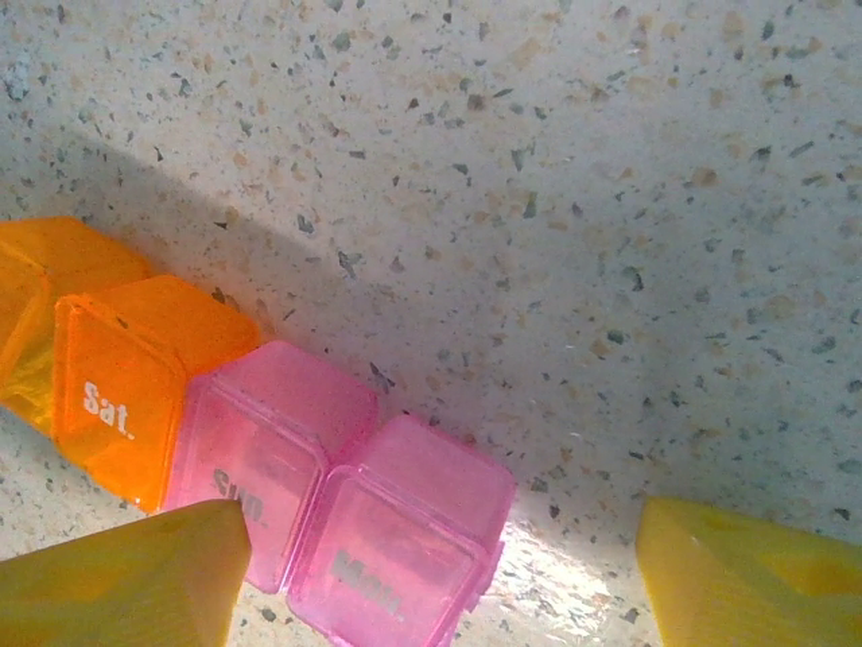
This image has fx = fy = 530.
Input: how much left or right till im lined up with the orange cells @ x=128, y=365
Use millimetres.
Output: 55 millimetres left
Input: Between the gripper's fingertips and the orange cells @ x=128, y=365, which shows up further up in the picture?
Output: the orange cells @ x=128, y=365
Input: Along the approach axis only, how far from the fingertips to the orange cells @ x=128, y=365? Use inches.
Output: 0.5 inches
